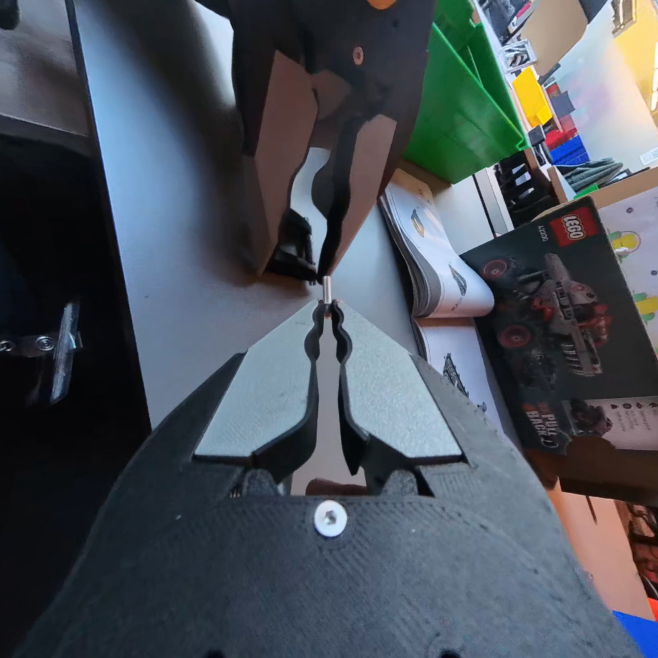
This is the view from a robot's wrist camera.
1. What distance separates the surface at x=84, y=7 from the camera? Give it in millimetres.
From the viewpoint of this photo, the surface at x=84, y=7 is 150 millimetres away.
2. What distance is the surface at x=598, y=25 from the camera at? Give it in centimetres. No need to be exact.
The depth of the surface at x=598, y=25 is 467 centimetres.
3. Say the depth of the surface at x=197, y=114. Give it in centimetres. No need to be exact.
The z-distance from the camera to the surface at x=197, y=114 is 18 centimetres.
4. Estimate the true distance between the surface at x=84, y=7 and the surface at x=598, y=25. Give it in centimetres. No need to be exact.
In the real scene, the surface at x=84, y=7 and the surface at x=598, y=25 are separated by 819 centimetres, point to point.
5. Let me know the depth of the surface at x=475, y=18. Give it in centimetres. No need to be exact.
The surface at x=475, y=18 lies at roughly 166 centimetres from the camera.
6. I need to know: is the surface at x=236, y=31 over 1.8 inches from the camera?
Yep.
